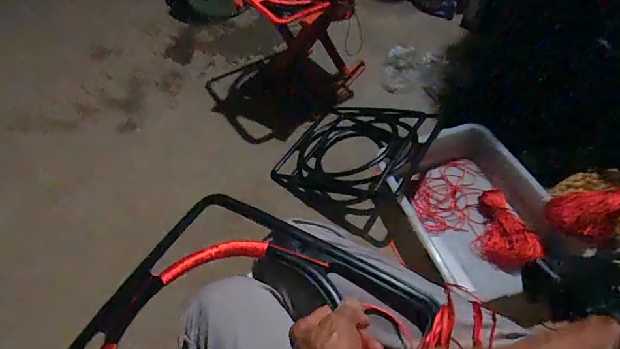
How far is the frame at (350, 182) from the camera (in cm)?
102.2
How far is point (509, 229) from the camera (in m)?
0.828
